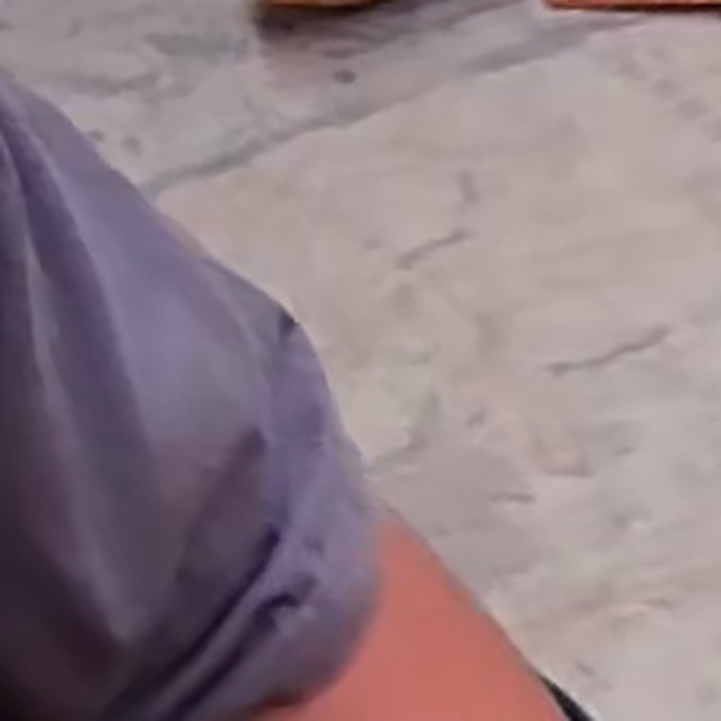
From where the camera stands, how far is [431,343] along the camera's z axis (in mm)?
1183

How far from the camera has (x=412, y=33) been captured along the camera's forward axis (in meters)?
1.31

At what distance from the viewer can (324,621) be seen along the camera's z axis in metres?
0.41

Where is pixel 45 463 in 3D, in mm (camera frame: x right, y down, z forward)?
(-57, 18, 329)

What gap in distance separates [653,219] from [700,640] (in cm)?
31.5

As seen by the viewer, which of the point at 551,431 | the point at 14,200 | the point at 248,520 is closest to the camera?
the point at 14,200

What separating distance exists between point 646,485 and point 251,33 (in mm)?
450

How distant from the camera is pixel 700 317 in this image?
119.5 centimetres

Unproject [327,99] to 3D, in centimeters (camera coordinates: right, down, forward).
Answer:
(-2.4, -18.9, 127.8)

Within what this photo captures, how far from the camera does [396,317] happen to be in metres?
1.20

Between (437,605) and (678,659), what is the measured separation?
66.8cm

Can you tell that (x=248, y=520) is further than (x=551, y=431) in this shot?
No

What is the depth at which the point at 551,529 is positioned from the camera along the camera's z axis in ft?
3.62

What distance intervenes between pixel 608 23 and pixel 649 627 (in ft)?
1.58

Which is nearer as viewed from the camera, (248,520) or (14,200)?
(14,200)

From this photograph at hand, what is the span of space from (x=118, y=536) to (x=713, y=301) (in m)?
0.91

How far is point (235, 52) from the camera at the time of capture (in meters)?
1.29

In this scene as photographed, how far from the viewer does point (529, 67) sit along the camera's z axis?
4.267 feet

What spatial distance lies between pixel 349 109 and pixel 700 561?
416 mm

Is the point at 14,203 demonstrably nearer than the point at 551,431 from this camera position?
Yes

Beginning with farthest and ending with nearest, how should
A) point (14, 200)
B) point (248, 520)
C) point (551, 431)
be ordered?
point (551, 431) > point (248, 520) > point (14, 200)

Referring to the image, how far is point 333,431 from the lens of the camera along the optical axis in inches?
16.76

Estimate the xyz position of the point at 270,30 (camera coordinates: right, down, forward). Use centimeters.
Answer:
(-6.7, -24.4, 130.4)
